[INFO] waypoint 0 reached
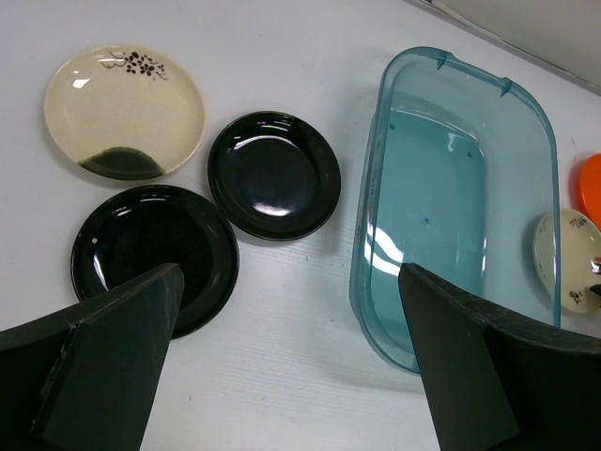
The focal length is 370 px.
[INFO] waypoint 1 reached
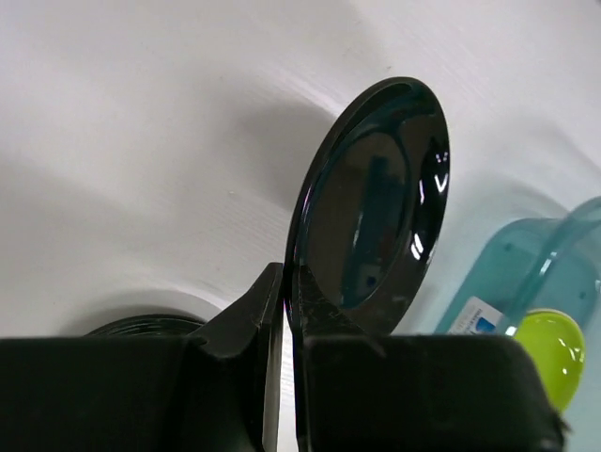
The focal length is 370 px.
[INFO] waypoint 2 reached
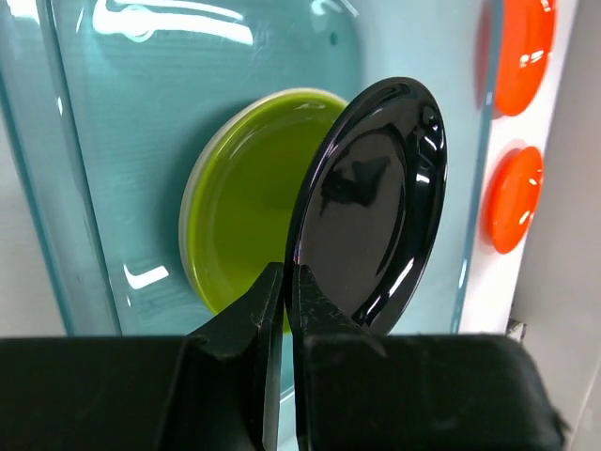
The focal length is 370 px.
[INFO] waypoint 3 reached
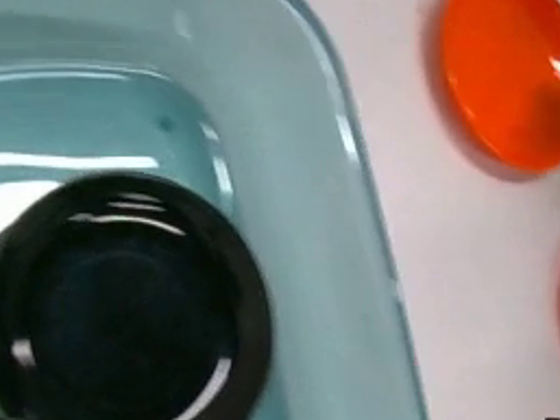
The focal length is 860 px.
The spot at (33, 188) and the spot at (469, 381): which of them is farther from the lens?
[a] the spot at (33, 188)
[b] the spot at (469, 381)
[b]

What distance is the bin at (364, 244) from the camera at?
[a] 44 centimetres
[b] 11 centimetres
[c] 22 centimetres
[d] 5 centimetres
[a]

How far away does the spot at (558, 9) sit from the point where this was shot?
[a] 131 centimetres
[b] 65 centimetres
[b]

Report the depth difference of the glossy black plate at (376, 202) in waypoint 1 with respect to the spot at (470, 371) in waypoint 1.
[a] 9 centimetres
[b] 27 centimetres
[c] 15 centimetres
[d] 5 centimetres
[c]

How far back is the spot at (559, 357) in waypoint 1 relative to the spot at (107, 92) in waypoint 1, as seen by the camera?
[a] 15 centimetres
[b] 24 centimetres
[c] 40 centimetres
[a]

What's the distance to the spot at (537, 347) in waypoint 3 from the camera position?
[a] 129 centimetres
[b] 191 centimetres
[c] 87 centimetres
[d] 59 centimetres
[d]

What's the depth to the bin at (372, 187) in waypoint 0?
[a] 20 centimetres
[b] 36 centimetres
[b]

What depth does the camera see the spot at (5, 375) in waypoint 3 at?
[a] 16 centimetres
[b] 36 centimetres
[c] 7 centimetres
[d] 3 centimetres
[b]

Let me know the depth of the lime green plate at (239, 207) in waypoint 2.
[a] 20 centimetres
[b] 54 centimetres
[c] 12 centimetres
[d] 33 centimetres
[a]

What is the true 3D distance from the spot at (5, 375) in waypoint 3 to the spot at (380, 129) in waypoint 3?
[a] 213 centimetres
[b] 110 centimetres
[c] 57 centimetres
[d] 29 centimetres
[d]

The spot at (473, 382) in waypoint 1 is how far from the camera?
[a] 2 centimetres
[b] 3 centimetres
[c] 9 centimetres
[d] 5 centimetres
[b]

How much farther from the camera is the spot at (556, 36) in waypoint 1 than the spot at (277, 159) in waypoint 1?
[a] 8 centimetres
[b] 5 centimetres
[b]

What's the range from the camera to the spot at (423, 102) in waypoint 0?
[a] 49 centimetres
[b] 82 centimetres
[a]

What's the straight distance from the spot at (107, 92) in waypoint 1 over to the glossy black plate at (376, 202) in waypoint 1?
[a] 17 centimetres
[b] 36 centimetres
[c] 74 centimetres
[a]

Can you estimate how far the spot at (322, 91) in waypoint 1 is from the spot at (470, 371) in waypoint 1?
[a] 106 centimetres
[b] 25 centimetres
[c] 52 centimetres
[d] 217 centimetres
[b]

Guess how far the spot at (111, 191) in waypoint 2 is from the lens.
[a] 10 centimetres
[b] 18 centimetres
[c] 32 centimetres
[b]

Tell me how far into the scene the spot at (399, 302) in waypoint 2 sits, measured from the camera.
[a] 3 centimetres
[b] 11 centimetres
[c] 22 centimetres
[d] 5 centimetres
[c]

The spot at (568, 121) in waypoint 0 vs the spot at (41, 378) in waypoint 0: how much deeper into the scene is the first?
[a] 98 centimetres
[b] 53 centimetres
[b]

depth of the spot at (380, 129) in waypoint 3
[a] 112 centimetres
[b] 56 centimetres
[b]

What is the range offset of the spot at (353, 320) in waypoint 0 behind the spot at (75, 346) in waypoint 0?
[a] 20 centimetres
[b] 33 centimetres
[b]

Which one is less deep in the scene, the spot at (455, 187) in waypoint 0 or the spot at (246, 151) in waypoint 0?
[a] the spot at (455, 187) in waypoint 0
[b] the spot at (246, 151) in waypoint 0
[b]

